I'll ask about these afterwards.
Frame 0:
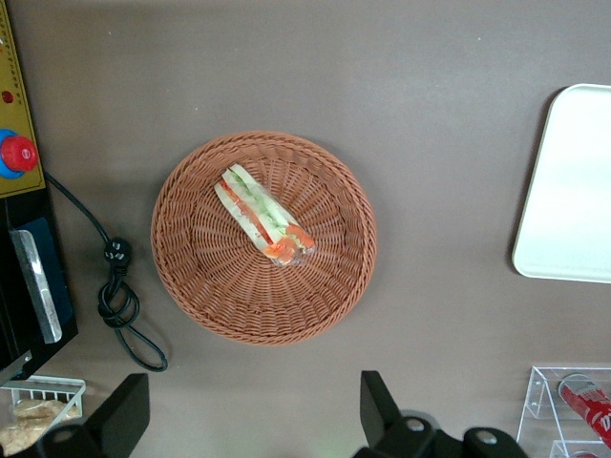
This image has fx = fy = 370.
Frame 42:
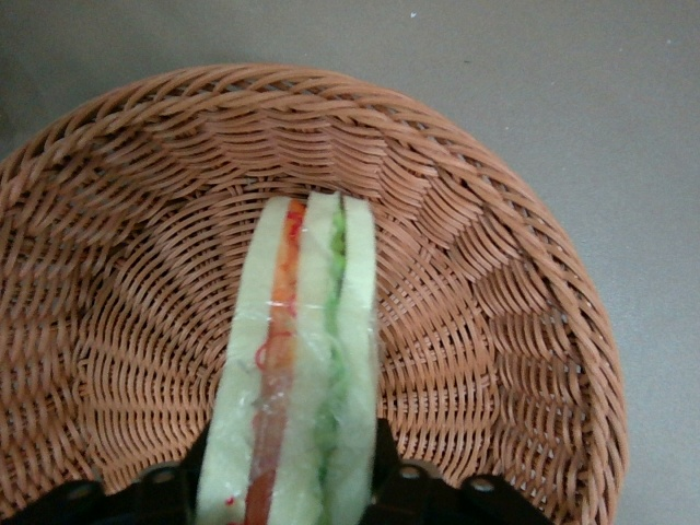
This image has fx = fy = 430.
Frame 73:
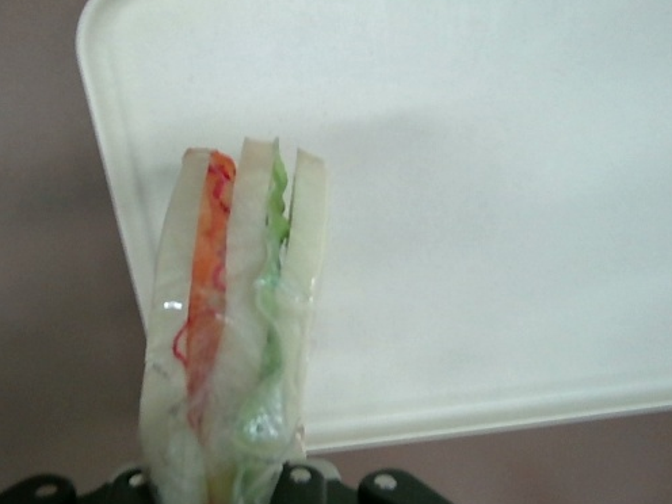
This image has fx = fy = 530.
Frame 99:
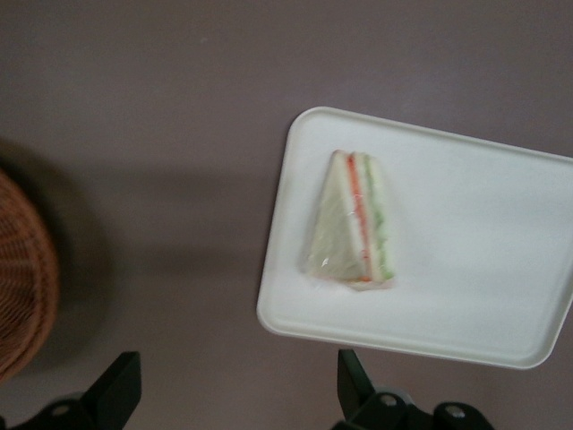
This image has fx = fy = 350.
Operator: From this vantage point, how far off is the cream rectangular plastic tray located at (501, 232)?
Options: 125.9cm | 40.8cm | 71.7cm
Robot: 40.8cm
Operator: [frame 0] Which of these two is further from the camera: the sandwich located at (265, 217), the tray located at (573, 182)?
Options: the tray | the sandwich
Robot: the tray
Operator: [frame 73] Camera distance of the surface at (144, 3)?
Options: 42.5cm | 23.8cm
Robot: 23.8cm
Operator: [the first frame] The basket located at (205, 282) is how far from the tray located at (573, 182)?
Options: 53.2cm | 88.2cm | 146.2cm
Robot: 53.2cm
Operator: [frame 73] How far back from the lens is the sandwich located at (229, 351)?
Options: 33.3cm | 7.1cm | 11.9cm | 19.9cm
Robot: 11.9cm
